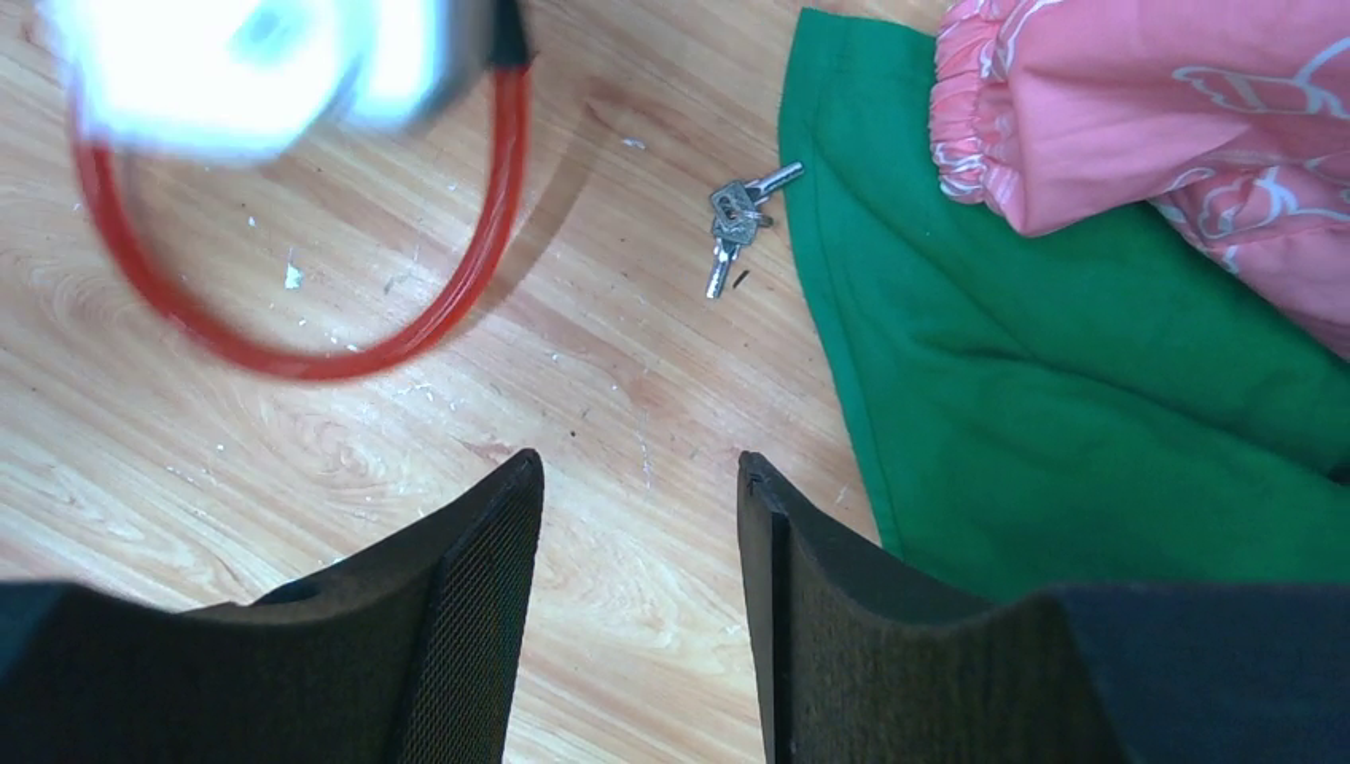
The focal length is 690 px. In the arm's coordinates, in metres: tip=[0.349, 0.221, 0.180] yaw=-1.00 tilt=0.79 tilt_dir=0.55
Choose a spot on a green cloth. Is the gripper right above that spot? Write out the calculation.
Green cloth: at (1099, 409)
Where the gripper would land: (648, 392)
Gap right in the picture: about 0.182 m
Gap up in the picture: about -0.004 m
Picture right, in the arm's axes = (cos(yaw), sin(yaw)) = (cos(-1.00), sin(-1.00)) = (0.540, -0.841)
Picture up, in the arm's axes = (-sin(yaw), cos(yaw)) = (0.841, 0.540)
Move = gap right * picture right + gap up * picture up = 0.182 * (0.540, -0.841) + (-0.004) * (0.841, 0.540) = (0.095, -0.155) m
Target = tip + move = (0.349, 0.221) + (0.095, -0.155) = (0.444, 0.066) m
Length of the move = sqrt(0.095^2 + (-0.155)^2) = 0.182 m
Lined up (within 0.02 m)? 0.182 >= 0.02, so no
